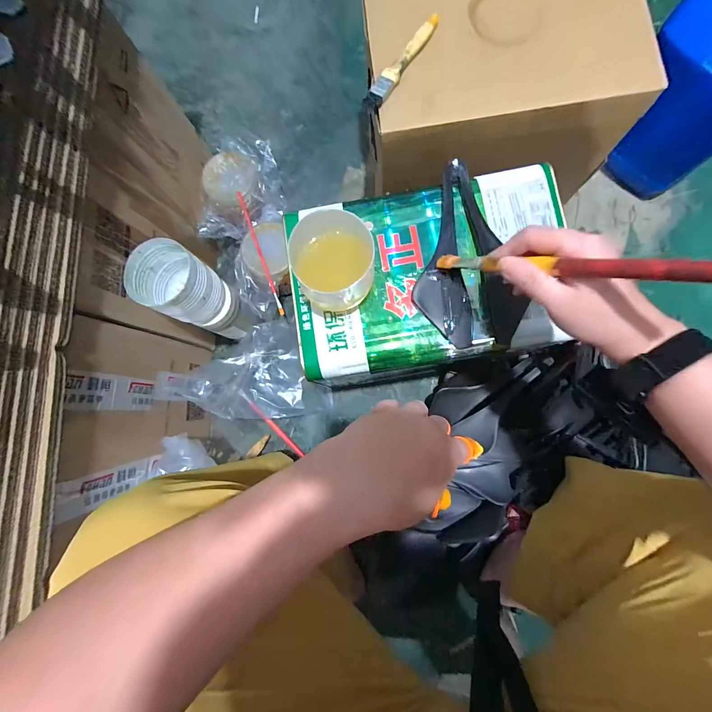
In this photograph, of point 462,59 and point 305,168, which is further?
point 305,168

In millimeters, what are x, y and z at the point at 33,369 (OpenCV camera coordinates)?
(-314, 13, 327)

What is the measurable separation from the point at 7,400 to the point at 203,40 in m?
0.932

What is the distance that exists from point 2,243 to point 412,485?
415 mm

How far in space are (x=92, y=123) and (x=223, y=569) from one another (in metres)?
0.514

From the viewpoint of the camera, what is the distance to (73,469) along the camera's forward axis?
363 millimetres

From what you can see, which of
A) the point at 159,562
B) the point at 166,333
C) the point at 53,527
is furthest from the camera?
the point at 166,333

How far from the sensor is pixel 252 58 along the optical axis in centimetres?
76.4

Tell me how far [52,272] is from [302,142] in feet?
1.859

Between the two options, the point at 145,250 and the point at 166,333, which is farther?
the point at 166,333

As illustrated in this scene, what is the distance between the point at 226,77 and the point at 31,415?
2.671 feet

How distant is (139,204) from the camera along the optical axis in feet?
1.617

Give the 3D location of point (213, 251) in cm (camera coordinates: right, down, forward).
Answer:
(-29.4, -21.4, 69.0)

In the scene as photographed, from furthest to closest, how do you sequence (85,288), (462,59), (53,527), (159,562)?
(462,59) > (85,288) > (53,527) > (159,562)

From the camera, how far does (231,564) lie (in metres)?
0.169

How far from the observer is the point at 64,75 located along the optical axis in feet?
1.172

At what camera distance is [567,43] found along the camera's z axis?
0.410m

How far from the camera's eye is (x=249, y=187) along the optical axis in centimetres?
61.0

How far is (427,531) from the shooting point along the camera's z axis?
560 mm

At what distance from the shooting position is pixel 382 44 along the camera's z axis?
451 mm

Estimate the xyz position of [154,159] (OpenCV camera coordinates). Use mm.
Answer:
(-313, -307, 522)

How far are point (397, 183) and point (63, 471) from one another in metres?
0.560
